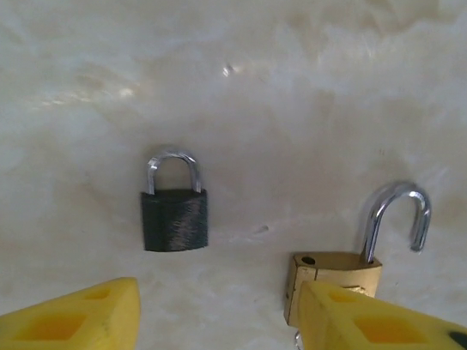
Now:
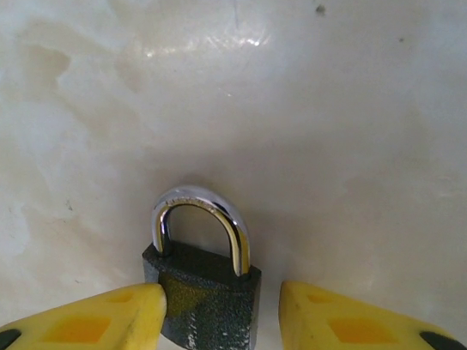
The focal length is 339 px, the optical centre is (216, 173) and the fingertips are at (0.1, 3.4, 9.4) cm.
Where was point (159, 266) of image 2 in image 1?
[153, 198]
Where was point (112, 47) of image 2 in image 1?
[131, 79]
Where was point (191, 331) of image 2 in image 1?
[175, 235]
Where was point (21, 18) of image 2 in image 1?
[77, 62]
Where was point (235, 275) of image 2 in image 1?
[197, 192]
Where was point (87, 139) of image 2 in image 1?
[106, 128]
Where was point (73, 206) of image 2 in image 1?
[90, 174]
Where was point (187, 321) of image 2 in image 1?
[172, 228]
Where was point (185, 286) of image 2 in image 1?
[171, 203]
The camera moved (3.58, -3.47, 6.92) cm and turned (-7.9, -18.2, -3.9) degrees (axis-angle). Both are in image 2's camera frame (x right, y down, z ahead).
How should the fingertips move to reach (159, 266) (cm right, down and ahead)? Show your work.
Match in image 1: (153, 198)
Lens distortion: small
Corrected for the turn = (153, 198) rotated by (7.9, 18.2, 3.9) degrees = (262, 150)
Disparity in y = 150 − 266 = -116 px
Pixels from centre = 150 − 173 = -23 px
Depth = (focal length × move down − pixels from centre × move ahead) ÷ disparity = (339 × (-3.47) − (-23) × 6.92) ÷ (-116) = (-1176.33 − (-159.16)) ÷ (-116) = -1017.17 ÷ (-116) = 8.8 cm
Right of the camera = (x − centre x) × depth ÷ focal length = (159 − 216) × 8.8 ÷ 339 = -1.5 cm
Down from the camera = (y − centre y) × depth ÷ focal length = (266 − 173) × 8.8 ÷ 339 = 2.4 cm
From the fingertips = (right, down, depth) − fingertips = (-1.5, 2.4, 8.8) − (0.1, 3.4, 9.4) = (-1.6, -1.0, -0.6) cm
Would closing now pinch that exact spot? maybe
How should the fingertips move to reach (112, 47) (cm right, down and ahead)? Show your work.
Match in image 1: (131, 79)
Lens distortion: small
Corrected for the turn = (131, 79) rotated by (7.9, 18.2, 3.9) degrees = (247, 27)
Disparity in x = 247 − 112 = 135 px
Pixels from centre = 247 − 216 = 31 px
Depth = (focal length × move right − pixels from centre × move ahead) ÷ disparity = (339 × 3.58 − 31 × 6.92) ÷ 135 = (1213.62 − 214.52) ÷ 135 = 999.1 ÷ 135 = 7.4 cm
Right of the camera = (x − centre x) × depth ÷ focal length = (112 − 216) × 7.4 ÷ 339 = -2.3 cm
Down from the camera = (y − centre y) × depth ÷ focal length = (47 − 173) × 7.4 ÷ 339 = -2.8 cm
From the fingertips = (right, down, depth) − fingertips = (-2.3, -2.8, 7.4) − (0.1, 3.4, 9.4) = (-2.4, -6.2, -2.0) cm
Would closing now pinch that exact spot? no
